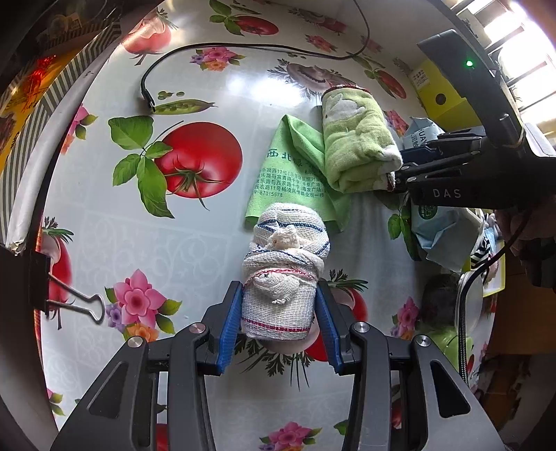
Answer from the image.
Work out how far the point at (227,235) is from the camera's viewpoint. Answer in cm.
14.6 cm
Which one is closer up, the point at (349,314) or the point at (165,328)?
the point at (349,314)
From where the camera is, is the point at (396,243) the more distant one compared to the point at (142,112)?
yes
Can you tell how far the point at (228,384) is from the camera? Answer in cm.
12.7 cm
